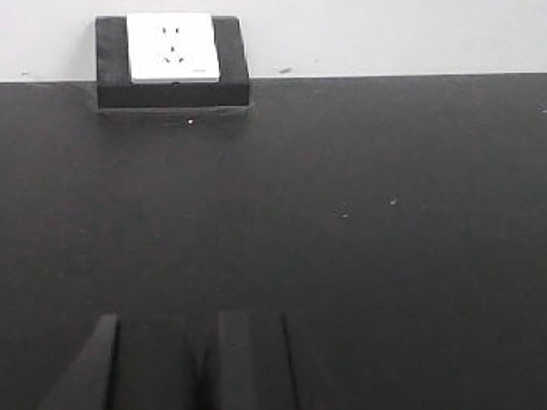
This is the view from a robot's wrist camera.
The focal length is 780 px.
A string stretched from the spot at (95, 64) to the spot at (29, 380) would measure 420 mm.
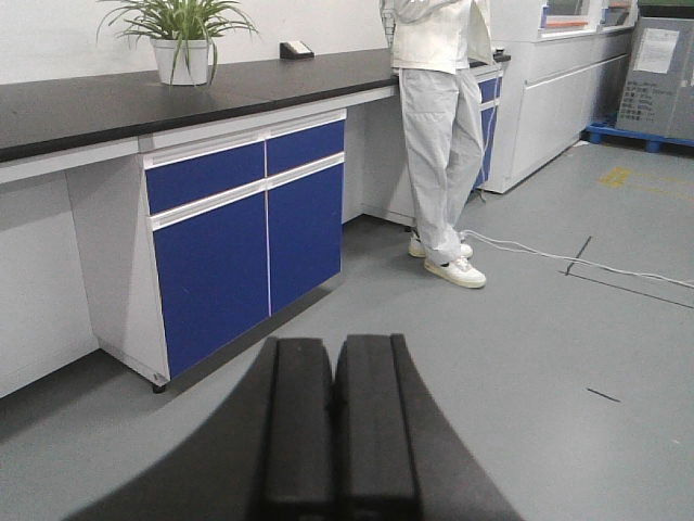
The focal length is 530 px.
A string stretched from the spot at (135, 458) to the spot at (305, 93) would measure 1048 mm.
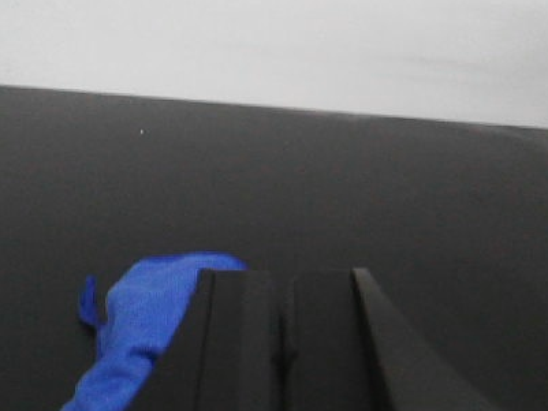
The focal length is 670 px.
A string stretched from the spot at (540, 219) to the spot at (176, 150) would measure 355 mm.
